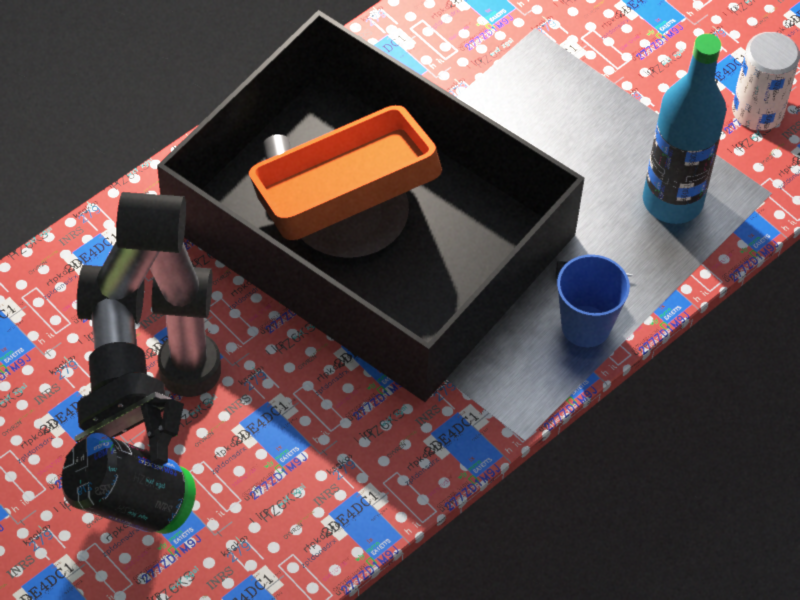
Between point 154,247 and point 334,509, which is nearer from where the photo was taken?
point 154,247

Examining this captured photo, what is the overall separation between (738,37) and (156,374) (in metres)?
0.885

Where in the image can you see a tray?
(345, 172)

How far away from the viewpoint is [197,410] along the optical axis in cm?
262.1

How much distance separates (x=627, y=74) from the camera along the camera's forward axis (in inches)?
114.18

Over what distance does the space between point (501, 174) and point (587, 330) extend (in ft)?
0.811

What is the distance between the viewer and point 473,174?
280.6 centimetres

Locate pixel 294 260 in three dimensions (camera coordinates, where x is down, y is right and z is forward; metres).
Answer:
(-0.045, -0.120, 2.597)

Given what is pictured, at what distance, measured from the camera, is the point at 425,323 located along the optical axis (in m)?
2.688

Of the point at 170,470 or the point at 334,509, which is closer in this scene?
the point at 170,470

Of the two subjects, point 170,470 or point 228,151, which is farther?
point 228,151

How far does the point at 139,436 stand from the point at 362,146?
1.472 ft

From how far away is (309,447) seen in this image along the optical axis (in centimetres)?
259.9

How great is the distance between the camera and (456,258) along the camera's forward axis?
8.984 ft

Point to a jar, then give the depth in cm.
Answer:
(127, 485), 212.9 cm

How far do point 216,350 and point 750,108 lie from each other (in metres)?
0.737

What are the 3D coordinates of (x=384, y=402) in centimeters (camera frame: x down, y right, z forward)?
(11.8, -1.8, 263.3)

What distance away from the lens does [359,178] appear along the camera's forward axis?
269.6 cm

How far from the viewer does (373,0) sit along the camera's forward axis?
3.814 m
